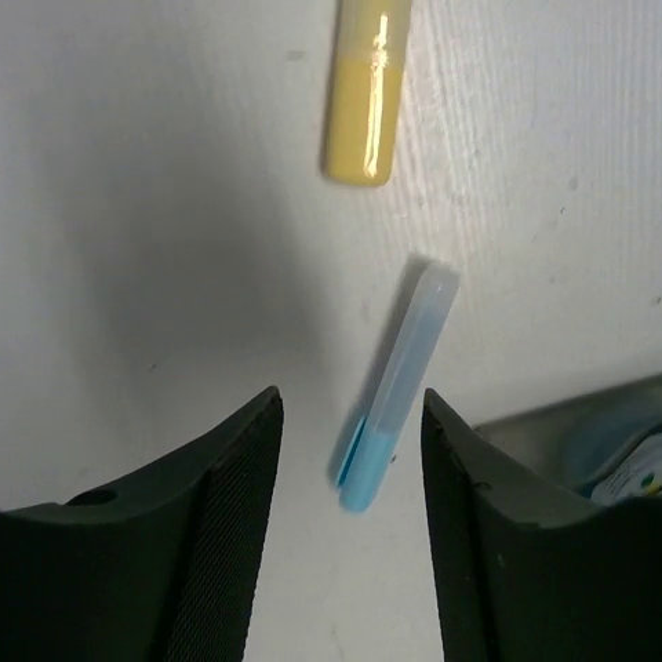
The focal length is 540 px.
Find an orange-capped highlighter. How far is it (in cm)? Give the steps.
Location: (374, 26)
Endpoints: (333, 87), (399, 94)
Size in pixels = √((399 − 333)² + (94 − 87)²) = 66 px
Physical size ≈ 2.4 cm
Distance = focal length × physical size / size in pixels = 540 × 2.4 / 66 = 19.6 cm
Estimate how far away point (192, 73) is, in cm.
19.8
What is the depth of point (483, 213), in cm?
22.6
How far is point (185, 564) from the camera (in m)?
0.073
